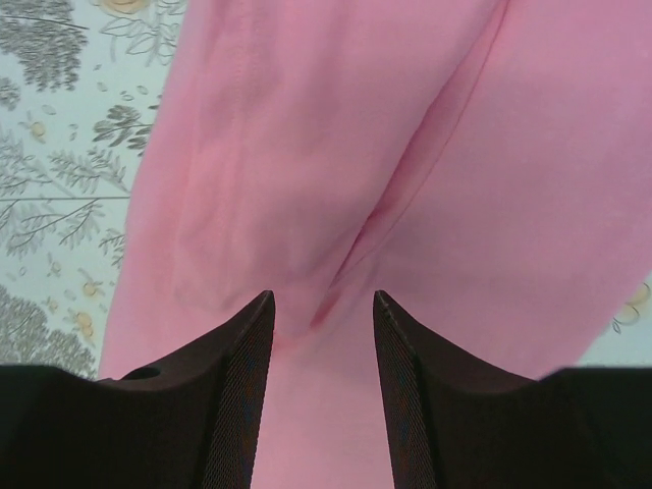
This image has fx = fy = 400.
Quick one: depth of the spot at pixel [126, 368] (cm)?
Approx. 24 centimetres.
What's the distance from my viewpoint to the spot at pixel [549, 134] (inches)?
Approx. 6 inches.
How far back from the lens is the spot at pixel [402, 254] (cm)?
Approx. 19 centimetres.
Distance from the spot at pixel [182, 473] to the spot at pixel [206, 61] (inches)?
Approx. 7 inches.
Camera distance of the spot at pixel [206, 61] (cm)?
Approx. 19 centimetres.
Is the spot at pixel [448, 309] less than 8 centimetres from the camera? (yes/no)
No.
